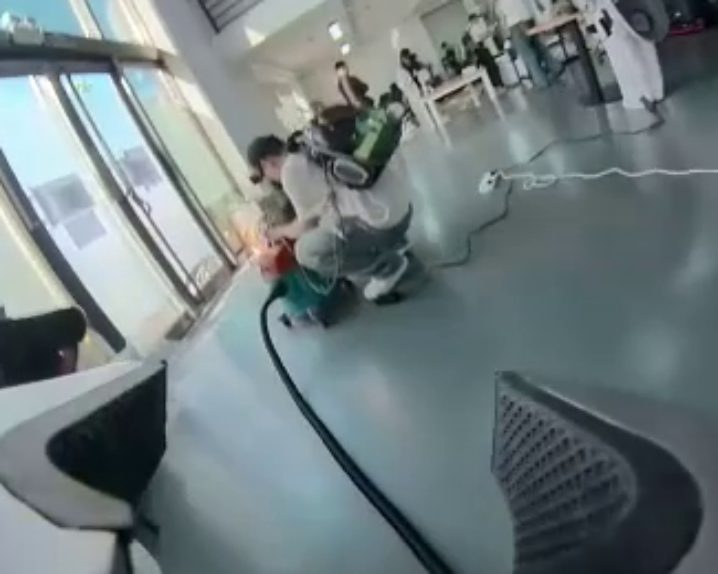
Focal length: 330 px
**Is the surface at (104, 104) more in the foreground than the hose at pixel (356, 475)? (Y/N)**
N

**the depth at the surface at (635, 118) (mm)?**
approx. 1739 mm

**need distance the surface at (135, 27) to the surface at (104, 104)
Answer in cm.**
approx. 173.3 cm

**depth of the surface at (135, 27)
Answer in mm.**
approx. 2793 mm

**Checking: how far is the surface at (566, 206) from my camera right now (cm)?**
approx. 148.9 cm

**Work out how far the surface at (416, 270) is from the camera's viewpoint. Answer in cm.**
approx. 176.7 cm

